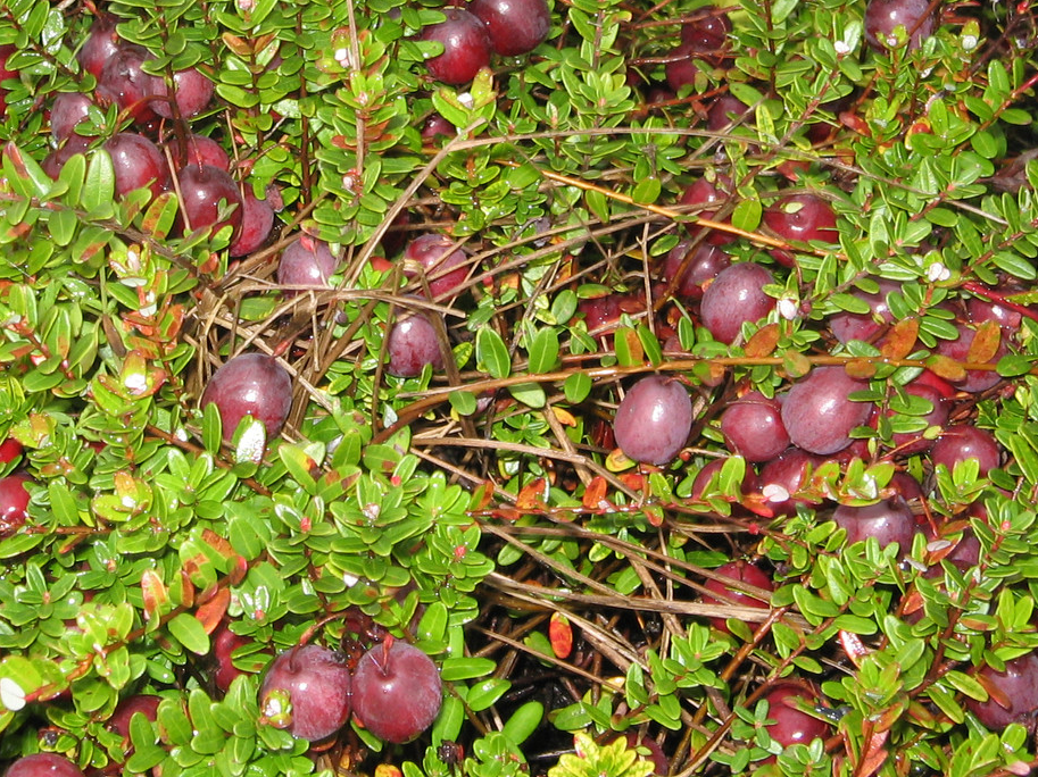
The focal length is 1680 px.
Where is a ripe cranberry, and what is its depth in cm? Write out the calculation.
Location: (306, 692)
Endpoints: (296, 648), (320, 740)
Apparent span = √((320 − 296)² + (740 − 648)²) = 95 px
Actual span ≈ 1.4 cm
Distance from the camera = focal length × actual span ÷ apparent span = 1680 × 1.4 ÷ 95 = 24.8 cm
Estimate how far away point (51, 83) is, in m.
0.311
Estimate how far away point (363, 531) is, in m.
0.251
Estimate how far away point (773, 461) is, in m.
0.295
